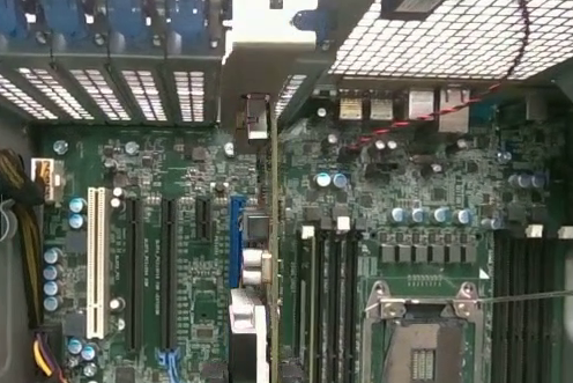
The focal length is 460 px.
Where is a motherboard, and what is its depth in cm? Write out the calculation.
Position in the image: (395, 225)
Edges: (46, 281), (511, 272)
Size in pixels = √((511 - 46)² + (281 - 272)²) = 465 px
Physical size ≈ 28.2 cm
Depth = focal length · physical size / size in pixels = 460 · 28.2 / 465 = 27.9 cm
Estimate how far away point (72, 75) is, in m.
0.181
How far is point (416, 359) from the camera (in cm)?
27.7
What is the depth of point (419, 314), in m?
0.276
